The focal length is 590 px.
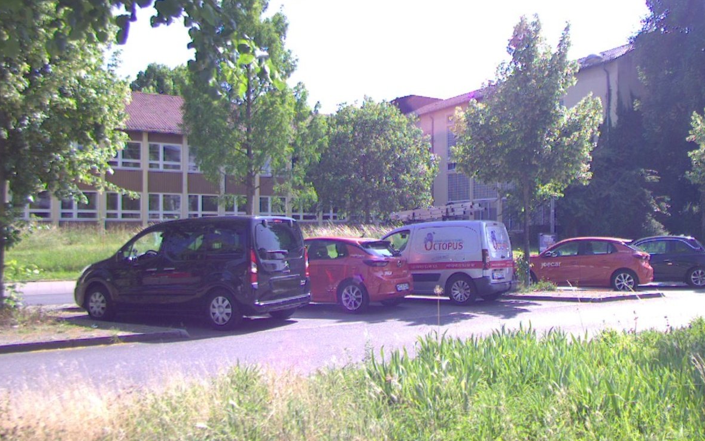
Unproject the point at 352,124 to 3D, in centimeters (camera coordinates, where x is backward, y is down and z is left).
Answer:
(-3561, -551, -4)

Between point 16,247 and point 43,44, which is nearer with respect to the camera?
point 43,44

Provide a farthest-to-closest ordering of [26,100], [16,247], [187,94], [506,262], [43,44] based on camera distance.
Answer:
1. [187,94]
2. [16,247]
3. [506,262]
4. [26,100]
5. [43,44]

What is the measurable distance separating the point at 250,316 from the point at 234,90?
243 inches

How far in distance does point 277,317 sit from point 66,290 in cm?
634

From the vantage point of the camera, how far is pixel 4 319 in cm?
900

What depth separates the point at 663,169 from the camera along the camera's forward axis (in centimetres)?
4033

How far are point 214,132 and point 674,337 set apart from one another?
23.6 m

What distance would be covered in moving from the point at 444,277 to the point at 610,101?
102 feet

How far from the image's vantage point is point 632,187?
1373 inches

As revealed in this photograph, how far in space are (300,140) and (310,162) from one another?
16.5 ft

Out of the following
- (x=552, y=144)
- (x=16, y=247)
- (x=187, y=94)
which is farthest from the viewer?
(x=187, y=94)

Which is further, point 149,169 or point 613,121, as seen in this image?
point 149,169

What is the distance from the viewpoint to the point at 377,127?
35657 mm

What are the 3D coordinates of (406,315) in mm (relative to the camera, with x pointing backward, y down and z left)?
(-10034, 1559, -936)

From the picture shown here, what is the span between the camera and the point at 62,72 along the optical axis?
29.9ft

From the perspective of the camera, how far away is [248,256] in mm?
9285

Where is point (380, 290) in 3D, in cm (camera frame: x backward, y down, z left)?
(-1106, 127, -55)

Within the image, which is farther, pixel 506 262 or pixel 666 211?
pixel 666 211

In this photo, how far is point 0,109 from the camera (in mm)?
8996

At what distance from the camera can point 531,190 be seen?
1479cm

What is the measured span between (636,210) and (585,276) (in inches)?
883

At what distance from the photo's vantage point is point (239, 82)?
181 inches
